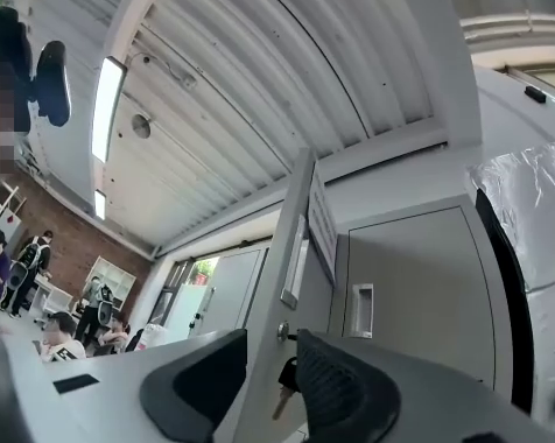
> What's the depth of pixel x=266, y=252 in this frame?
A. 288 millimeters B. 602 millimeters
B
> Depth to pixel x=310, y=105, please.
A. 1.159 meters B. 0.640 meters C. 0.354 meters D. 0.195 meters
A
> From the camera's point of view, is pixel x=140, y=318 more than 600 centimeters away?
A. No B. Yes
A
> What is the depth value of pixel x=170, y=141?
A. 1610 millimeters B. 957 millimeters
A
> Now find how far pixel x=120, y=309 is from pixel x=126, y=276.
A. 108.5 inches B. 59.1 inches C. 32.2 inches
C
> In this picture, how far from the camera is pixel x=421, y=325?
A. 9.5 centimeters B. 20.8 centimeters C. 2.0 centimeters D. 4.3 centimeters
B
